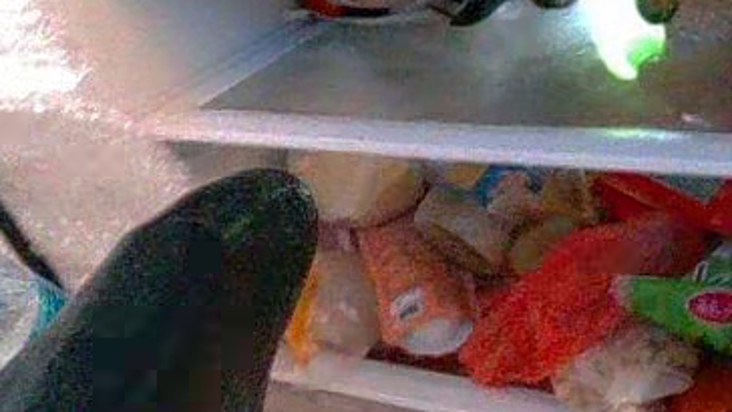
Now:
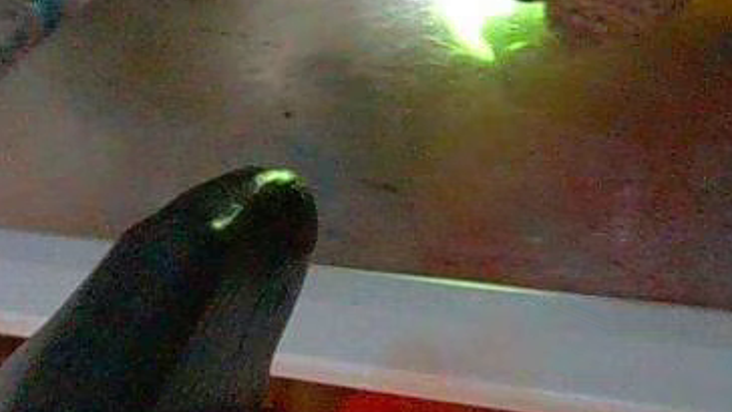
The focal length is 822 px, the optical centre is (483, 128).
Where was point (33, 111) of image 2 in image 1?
[380, 85]
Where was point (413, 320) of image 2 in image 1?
[598, 145]
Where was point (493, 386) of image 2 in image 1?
[637, 163]
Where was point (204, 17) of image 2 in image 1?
[458, 44]
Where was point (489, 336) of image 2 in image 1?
[635, 149]
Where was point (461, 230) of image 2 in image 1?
[619, 119]
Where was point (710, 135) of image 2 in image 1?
out of view
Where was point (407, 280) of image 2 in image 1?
[594, 133]
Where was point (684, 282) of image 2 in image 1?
out of view
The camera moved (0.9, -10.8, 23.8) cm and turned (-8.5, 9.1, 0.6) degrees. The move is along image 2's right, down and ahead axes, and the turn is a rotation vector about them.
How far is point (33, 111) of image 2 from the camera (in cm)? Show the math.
Same point in image 1: (380, 85)
Lens distortion: small
Corrected for the turn = (380, 85) rotated by (8.5, -9.1, -0.6) degrees = (239, -41)
Disparity in x = 239 − 33 = 206 px
Pixels from centre = 239 − 483 = -244 px
Depth = (focal length × move right − pixels from centre × move ahead) / disparity = (822 × 0.9 − (-244) × 23.8) / 206 = (739.8 − (-5807.2)) / 206 = 6547 / 206 = 31.8 cm
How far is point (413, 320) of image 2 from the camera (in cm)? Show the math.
Same point in image 1: (598, 145)
Lens distortion: small
Corrected for the turn = (598, 145) rotated by (8.5, -9.1, -0.6) degrees = (466, 22)
Disparity in y = 22 − 320 = -298 px
Pixels from centre = 22 − 128 = -106 px
Depth = (focal length × move down − pixels from centre × move ahead) / disparity = (822 × (-10.8) − (-106) × 23.8) / (-298) = (-8877.6 − (-2522.8)) / (-298) = -6354.8 / (-298) = 21.3 cm
